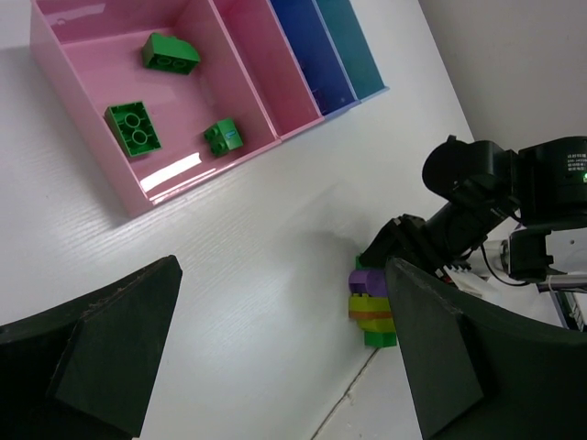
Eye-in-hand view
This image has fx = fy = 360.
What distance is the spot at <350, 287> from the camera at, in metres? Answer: It's roughly 0.497 metres from the lens.
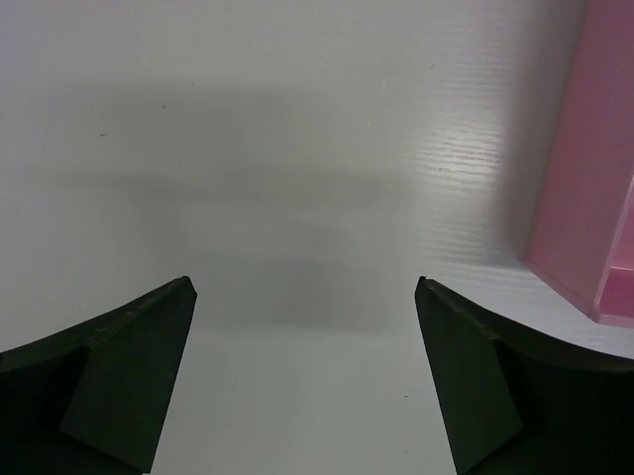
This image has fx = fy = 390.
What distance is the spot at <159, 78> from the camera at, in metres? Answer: It's roughly 0.218 metres from the lens.
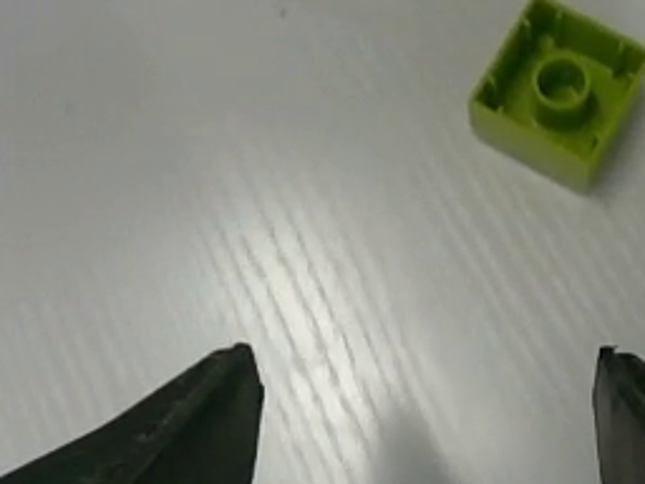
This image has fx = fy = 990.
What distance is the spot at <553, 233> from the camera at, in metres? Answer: It's roughly 0.231 metres from the lens.
